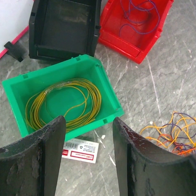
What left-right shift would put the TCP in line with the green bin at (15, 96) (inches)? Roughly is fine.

5 inches to the left

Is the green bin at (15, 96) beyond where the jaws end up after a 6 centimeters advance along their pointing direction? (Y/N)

Y

